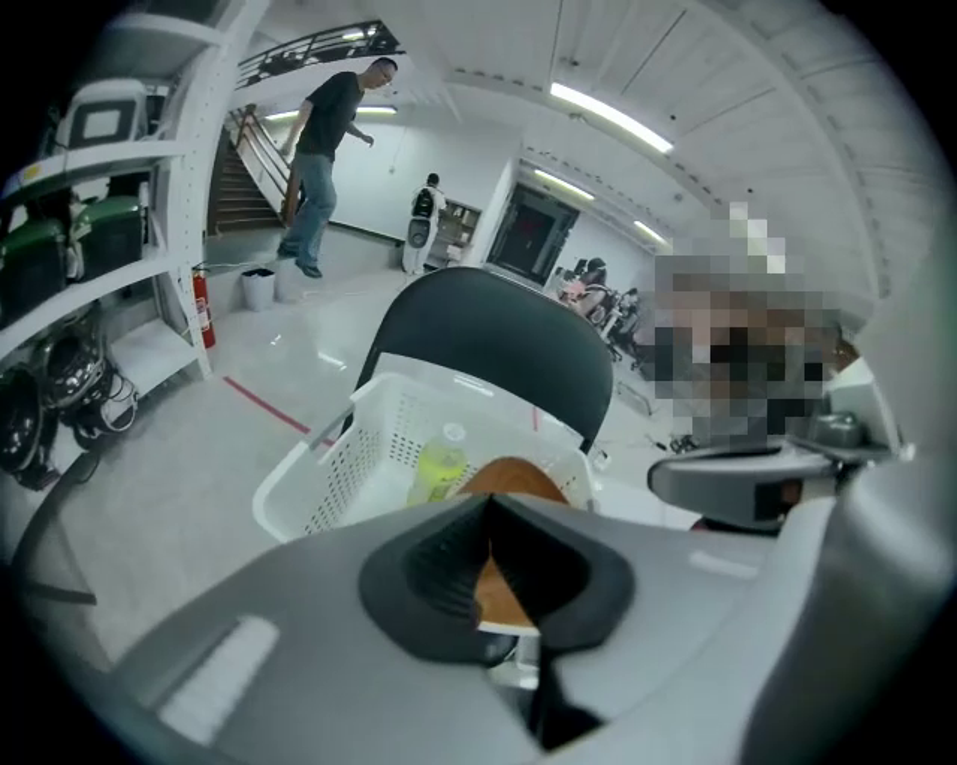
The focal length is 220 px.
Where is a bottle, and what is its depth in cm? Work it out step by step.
Location: (443, 463)
Endpoints: (419, 460), (464, 472)
Size in pixels = sqrt((464 - 419)^2 + (472 - 460)^2) = 47 px
Physical size ≈ 6.1 cm
Depth = focal length * physical size / size in pixels = 220 * 6.1 / 47 = 28.6 cm
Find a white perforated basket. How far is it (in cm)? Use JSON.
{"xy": [314, 492], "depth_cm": 21.0}
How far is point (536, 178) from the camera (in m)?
3.918
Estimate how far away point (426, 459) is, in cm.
27.9
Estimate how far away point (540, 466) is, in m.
0.365
